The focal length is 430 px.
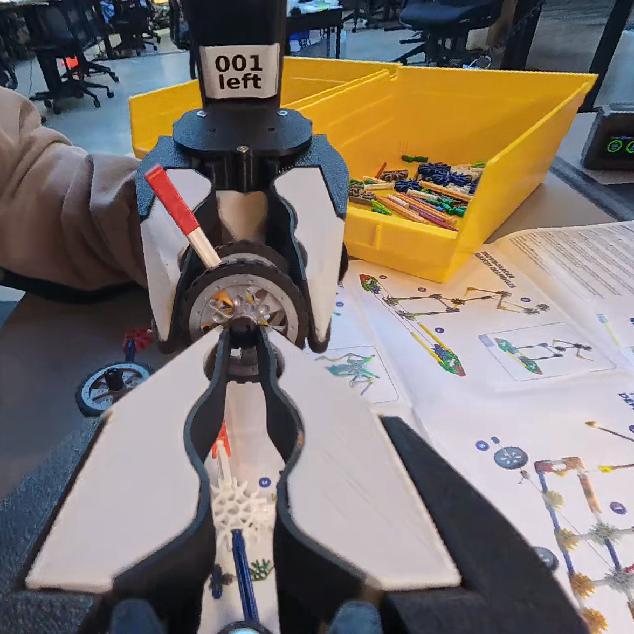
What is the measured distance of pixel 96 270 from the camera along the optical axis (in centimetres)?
35.8

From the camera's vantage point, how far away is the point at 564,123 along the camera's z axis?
493 millimetres

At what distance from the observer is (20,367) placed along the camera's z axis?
301mm

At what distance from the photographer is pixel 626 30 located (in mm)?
5589

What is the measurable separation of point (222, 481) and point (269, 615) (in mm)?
70

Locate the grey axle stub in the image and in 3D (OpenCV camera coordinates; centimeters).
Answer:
(240, 326), at (-2.7, 0.4, 14.3)

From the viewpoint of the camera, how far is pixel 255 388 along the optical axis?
0.290 metres

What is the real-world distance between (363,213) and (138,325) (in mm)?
213

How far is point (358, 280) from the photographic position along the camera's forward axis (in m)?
0.402

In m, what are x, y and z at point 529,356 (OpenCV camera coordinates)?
(0.140, 0.031, 0.322)

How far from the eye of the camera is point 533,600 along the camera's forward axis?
2.44 inches

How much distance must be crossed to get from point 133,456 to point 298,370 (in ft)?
0.156

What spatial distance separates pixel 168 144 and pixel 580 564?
284 mm

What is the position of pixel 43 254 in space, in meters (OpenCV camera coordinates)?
(-0.237, -0.053, 0.351)

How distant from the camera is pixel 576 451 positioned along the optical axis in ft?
0.850
